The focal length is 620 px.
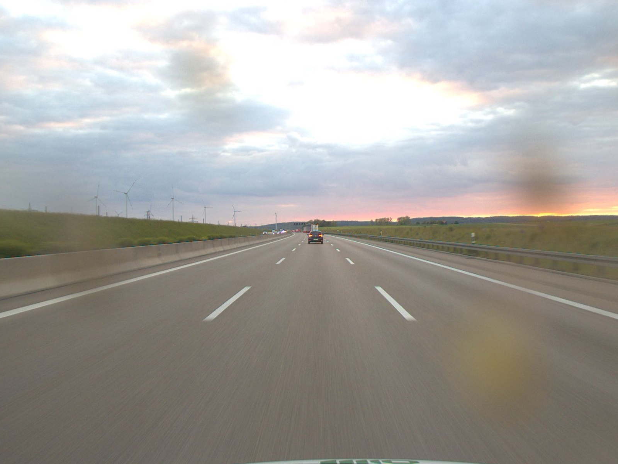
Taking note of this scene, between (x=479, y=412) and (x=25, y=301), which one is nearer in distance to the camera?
(x=479, y=412)

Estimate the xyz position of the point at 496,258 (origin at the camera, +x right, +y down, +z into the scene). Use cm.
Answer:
(938, 129, 3076)

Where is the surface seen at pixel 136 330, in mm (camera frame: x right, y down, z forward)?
(-2606, 1411, 9567)

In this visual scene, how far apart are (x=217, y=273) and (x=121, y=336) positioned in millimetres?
12456

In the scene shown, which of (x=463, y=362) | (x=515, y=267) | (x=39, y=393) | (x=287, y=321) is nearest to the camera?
(x=39, y=393)

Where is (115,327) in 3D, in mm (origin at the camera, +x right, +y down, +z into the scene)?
(-2986, 1403, 9799)

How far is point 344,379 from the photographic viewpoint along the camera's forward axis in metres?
6.40

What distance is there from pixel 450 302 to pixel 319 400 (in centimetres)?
780

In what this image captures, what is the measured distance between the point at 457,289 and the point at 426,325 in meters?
6.19

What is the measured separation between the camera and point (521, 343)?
8.35m

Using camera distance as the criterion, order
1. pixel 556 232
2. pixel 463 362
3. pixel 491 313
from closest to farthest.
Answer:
pixel 463 362
pixel 491 313
pixel 556 232

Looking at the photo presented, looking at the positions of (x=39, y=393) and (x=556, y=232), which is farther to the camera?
(x=556, y=232)

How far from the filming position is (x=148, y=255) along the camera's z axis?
25.1 metres

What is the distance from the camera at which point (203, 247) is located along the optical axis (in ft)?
122

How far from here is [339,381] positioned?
246 inches

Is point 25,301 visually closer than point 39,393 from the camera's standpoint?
No

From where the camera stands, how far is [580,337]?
28.7ft

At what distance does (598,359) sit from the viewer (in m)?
7.28

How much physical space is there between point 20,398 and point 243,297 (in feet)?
26.6

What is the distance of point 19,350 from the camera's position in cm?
793

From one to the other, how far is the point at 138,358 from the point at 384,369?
2.90 metres

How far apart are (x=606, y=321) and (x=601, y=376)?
430cm

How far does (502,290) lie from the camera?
51.0ft
